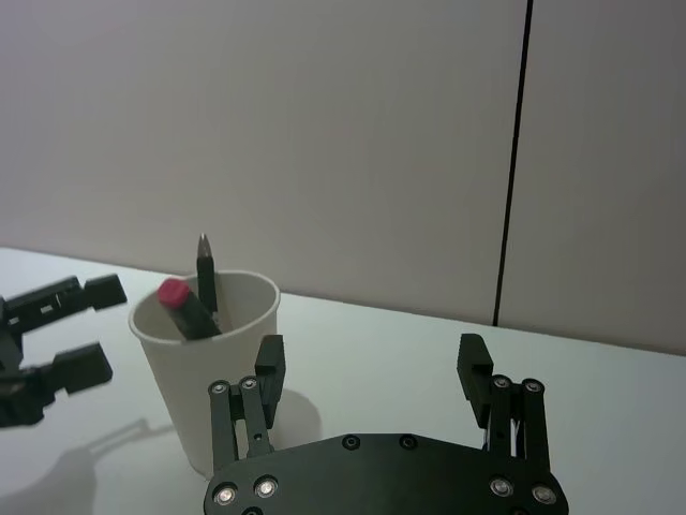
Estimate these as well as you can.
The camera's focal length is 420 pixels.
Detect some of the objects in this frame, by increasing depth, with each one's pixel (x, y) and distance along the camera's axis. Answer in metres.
- red-capped black marker: [188, 313], 0.204 m
- white cup: [183, 371], 0.226 m
- black pen: [205, 263], 0.285 m

